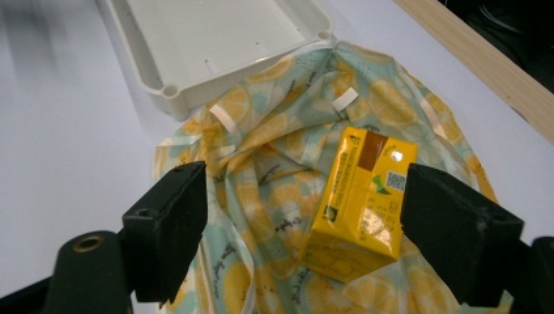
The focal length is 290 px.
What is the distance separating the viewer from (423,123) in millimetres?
237

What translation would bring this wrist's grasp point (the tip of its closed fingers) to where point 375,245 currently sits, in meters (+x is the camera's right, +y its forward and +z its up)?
(0.036, 0.015, -0.033)

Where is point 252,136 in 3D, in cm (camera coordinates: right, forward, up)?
(-1.8, 21.9, 1.6)

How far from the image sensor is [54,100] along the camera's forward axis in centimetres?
29.2

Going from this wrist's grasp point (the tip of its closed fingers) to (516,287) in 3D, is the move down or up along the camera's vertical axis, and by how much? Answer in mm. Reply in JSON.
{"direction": "down", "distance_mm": 23}

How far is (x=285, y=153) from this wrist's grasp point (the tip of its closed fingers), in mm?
136

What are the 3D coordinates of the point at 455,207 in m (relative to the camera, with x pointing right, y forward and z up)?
(0.046, 0.073, -0.013)

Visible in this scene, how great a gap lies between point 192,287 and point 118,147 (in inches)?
5.88

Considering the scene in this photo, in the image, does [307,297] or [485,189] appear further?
[485,189]

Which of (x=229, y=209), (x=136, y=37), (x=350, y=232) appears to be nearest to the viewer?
(x=350, y=232)

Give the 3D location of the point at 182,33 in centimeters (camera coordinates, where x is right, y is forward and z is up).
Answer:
(-11.4, 34.4, 15.0)

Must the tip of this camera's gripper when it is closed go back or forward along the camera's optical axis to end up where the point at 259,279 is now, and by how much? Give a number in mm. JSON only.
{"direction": "forward", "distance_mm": 65}

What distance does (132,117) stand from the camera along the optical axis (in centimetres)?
28.5

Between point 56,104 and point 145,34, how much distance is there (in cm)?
12.5

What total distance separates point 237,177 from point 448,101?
0.250 metres

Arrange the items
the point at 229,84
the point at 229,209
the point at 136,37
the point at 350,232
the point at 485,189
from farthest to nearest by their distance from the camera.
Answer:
the point at 136,37, the point at 229,84, the point at 485,189, the point at 229,209, the point at 350,232

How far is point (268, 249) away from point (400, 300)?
104mm

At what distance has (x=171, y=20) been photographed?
0.356m

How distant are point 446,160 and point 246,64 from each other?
0.195 metres

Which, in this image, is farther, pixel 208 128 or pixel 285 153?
pixel 285 153

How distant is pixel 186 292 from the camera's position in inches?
8.26

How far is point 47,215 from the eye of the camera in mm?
237

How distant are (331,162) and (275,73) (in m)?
0.089

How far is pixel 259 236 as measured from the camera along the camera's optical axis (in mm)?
198

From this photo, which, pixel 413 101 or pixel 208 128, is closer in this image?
pixel 208 128

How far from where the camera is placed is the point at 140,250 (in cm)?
6.5

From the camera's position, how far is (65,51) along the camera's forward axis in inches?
12.76
